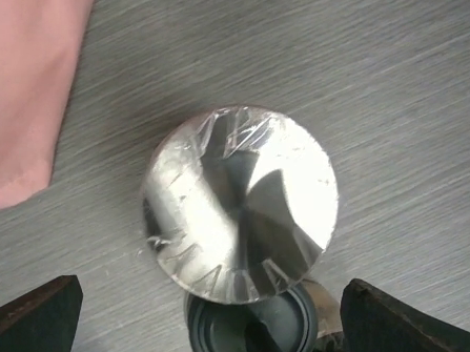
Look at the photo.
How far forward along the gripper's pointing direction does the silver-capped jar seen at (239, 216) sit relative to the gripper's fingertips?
2.0 centimetres
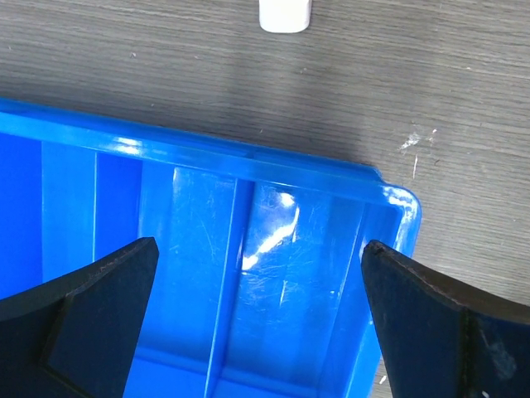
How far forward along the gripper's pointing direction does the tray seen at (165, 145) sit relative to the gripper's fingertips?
4.8 centimetres
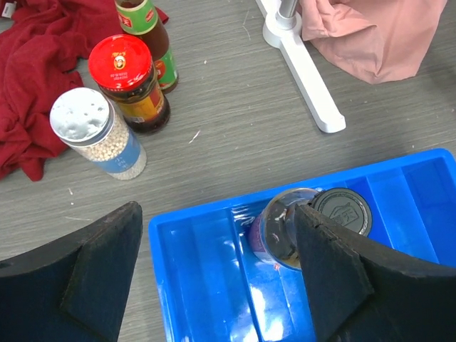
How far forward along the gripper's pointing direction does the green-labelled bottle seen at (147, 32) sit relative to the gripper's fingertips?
25.3 centimetres
